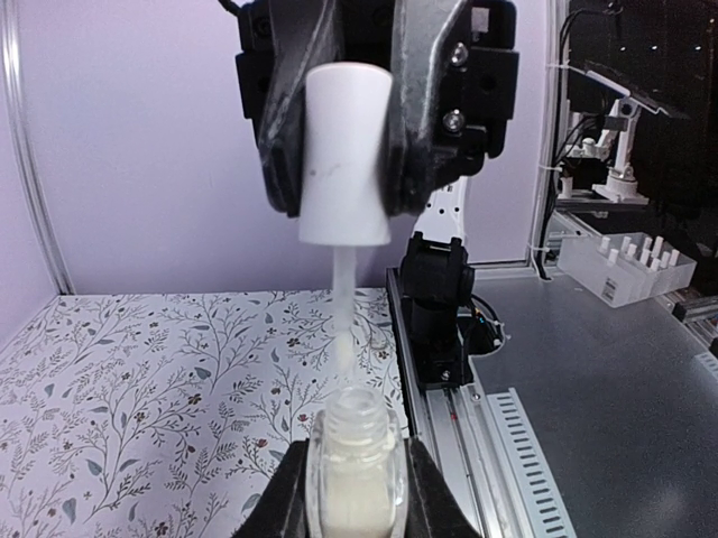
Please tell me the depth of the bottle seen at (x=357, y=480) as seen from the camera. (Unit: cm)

7.0 cm

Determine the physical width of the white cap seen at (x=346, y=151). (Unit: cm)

1.2 cm

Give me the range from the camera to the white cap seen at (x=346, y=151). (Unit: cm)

5.8 cm

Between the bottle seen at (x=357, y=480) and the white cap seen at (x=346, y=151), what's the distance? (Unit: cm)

6.3 cm

